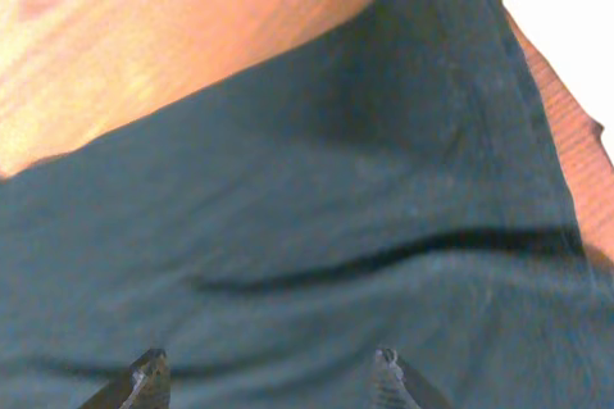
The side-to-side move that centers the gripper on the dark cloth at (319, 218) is 0.029 meters right.
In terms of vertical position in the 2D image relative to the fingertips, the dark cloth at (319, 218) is further up.
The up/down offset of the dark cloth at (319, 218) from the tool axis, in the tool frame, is 0.026 meters down.
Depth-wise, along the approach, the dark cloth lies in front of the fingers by 0.155 meters.
